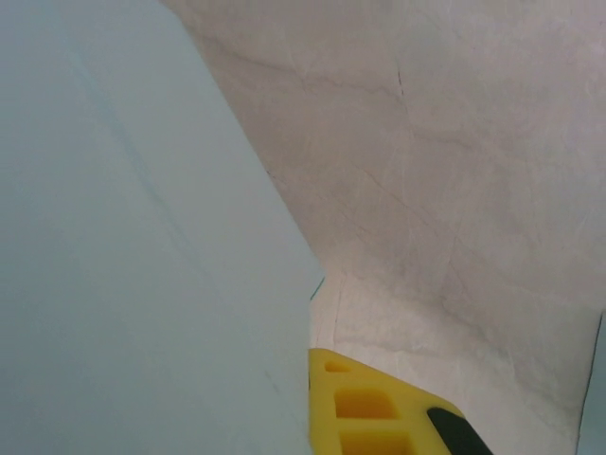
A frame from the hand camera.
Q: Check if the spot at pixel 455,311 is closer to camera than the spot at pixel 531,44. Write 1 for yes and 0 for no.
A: 1
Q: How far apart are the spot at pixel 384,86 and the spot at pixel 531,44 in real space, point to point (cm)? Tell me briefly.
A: approx 11.8 cm
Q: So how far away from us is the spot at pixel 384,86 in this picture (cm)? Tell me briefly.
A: I'd say 26.0 cm.
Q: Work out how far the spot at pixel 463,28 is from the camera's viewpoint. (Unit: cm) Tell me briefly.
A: 27.2 cm.
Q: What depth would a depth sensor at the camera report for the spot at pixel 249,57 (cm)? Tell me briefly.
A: Estimated at 26.0 cm.
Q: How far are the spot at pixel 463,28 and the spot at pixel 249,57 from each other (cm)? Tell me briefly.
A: About 15.9 cm.
